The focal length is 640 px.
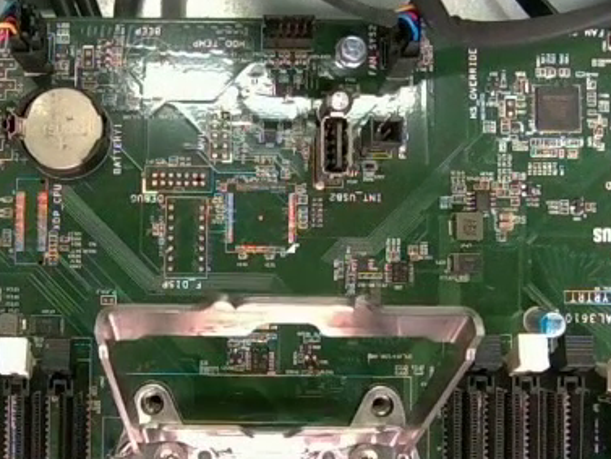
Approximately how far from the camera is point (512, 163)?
16.8cm

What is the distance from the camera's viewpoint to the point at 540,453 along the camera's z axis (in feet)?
0.515

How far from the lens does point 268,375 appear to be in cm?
15.5

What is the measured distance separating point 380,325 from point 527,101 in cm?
6.7

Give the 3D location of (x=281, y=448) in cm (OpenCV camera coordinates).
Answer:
(-0.6, 5.2, 14.8)

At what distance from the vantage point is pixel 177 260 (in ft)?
0.512

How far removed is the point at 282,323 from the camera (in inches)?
6.16

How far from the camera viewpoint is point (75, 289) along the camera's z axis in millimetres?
152

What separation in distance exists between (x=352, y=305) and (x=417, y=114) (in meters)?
0.051

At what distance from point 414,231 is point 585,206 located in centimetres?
4.3

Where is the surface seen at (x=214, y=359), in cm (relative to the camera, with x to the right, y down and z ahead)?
(-2.2, 3.2, 15.4)

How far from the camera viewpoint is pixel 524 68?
0.171 metres

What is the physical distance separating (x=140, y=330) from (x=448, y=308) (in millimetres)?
76

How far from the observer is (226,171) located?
16.0 cm

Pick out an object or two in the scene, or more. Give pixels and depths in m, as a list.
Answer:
- cover [287,318]: 0.157 m
